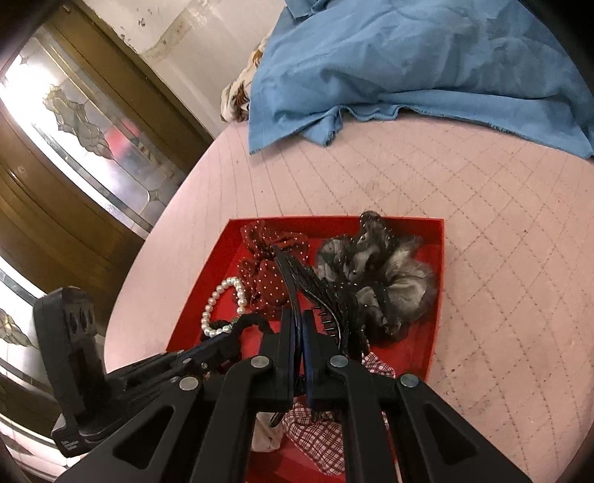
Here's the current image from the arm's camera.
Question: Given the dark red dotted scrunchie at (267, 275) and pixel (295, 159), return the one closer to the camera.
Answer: the dark red dotted scrunchie at (267, 275)

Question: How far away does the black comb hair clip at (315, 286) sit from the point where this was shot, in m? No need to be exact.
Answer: around 0.12 m

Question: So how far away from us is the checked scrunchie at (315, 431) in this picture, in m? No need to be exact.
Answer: around 0.11 m

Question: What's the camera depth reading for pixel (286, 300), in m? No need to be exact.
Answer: around 0.19 m

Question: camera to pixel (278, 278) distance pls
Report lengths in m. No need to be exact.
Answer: around 0.20 m

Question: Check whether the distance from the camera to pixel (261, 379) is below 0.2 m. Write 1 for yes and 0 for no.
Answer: 1

